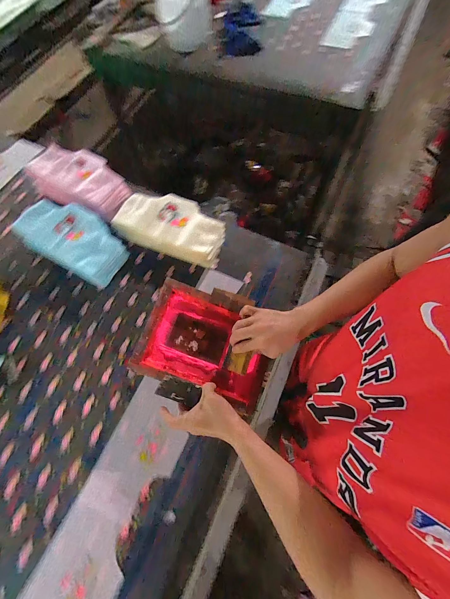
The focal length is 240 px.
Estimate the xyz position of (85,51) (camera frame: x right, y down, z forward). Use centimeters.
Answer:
(-66.3, -118.0, 115.6)

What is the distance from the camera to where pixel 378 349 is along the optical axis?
302 millimetres

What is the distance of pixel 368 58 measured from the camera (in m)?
0.982

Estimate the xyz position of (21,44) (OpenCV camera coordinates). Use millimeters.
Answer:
(-1180, -1484, 1411)

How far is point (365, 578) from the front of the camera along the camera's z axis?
25.7cm

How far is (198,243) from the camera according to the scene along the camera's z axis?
62.6 centimetres

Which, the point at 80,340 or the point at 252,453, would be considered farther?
the point at 80,340

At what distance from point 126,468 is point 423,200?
98.80 inches

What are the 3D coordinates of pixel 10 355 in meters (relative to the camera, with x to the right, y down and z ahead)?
(-0.523, 0.138, 0.593)

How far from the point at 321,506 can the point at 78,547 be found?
484 mm

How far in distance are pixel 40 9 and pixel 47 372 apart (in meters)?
1.955

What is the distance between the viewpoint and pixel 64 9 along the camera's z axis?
4.324 feet

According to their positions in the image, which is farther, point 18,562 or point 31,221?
point 31,221

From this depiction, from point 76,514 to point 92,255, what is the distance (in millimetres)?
557

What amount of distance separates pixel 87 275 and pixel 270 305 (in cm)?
49.1

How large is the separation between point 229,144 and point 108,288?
167.9 cm

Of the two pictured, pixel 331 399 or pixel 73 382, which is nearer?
pixel 331 399

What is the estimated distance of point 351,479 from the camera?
0.274 meters

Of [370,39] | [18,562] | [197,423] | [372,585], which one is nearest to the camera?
[372,585]

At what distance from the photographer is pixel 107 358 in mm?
598

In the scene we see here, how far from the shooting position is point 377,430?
0.264 metres

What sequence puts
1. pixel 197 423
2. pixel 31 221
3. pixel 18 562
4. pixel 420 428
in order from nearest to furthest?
pixel 420 428
pixel 197 423
pixel 18 562
pixel 31 221

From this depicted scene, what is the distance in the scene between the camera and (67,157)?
2.360 ft
